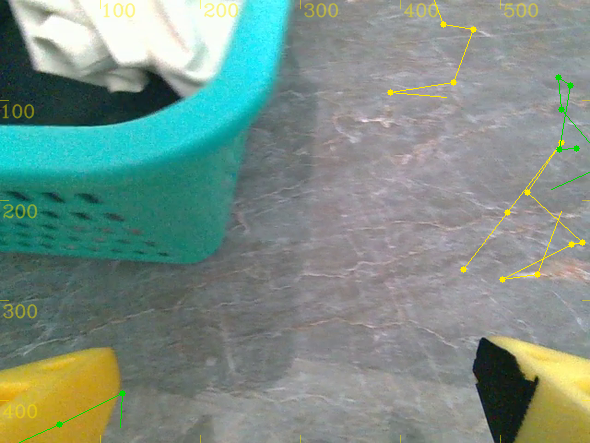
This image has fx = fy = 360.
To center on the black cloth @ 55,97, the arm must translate left.
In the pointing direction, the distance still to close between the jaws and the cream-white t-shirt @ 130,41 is 91 millimetres.
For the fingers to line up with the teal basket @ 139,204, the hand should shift 45 millimetres to the left.
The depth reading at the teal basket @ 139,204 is 103 millimetres.
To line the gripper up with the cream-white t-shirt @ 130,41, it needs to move 67 millimetres to the left.
